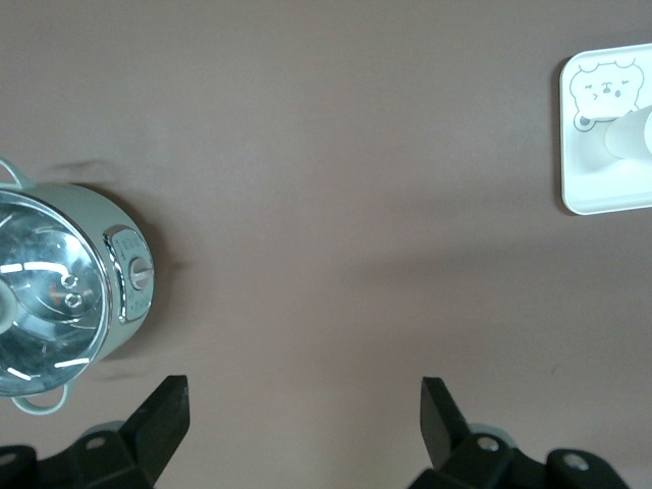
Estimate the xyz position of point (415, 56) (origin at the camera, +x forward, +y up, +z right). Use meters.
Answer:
(0.532, 0.261, 0.116)

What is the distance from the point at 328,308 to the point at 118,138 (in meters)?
0.379

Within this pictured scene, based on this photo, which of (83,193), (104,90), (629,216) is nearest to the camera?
(83,193)

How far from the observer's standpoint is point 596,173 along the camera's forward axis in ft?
1.835

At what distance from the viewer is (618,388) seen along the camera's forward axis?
62.1 cm

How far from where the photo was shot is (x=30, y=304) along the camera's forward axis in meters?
0.514

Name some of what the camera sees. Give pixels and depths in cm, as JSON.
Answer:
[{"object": "tray", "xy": [600, 188], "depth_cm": 56.3}]

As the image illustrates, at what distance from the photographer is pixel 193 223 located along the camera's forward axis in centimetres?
56.2

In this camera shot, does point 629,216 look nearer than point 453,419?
No

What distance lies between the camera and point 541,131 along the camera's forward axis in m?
0.552

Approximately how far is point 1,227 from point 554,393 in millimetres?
814

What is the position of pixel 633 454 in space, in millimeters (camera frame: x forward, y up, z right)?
(641, -336, 495)

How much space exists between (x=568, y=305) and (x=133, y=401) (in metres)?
0.684

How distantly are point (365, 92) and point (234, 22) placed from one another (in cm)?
19.5

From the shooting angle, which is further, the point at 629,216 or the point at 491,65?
the point at 629,216

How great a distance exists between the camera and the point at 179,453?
24.50 inches

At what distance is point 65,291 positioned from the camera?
509 millimetres

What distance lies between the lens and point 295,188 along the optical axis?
0.558 m
